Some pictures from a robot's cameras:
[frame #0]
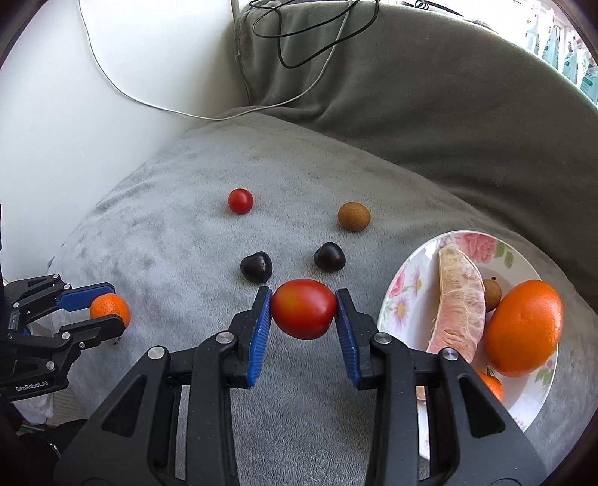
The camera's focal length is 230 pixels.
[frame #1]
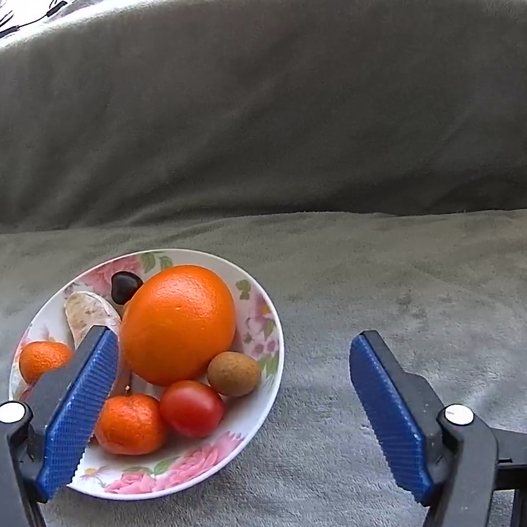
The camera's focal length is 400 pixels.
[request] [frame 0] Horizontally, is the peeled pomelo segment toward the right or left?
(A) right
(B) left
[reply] (A) right
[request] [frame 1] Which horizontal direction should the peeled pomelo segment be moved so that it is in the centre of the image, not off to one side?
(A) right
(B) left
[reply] (A) right
